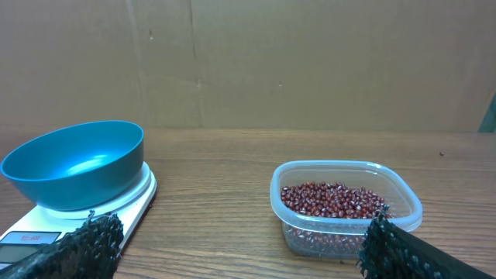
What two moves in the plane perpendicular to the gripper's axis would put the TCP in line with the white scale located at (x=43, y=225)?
Move the gripper 25.8 centimeters to the left and 16.2 centimeters down.

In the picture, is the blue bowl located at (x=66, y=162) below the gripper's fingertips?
No.

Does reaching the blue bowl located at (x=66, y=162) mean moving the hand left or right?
Left, no doubt.

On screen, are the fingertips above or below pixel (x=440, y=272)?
In the 2D image, the fingertips are above pixel (x=440, y=272).

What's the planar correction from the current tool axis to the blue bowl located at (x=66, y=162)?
The sideways and vertical offset from the gripper's axis to the blue bowl located at (x=66, y=162) is 28.5 centimeters to the left and 12.6 centimeters down.

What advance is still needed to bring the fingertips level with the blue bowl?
Roughly 26.8 centimeters ahead of the tips.

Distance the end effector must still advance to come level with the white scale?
That'd be 16.9 centimeters.

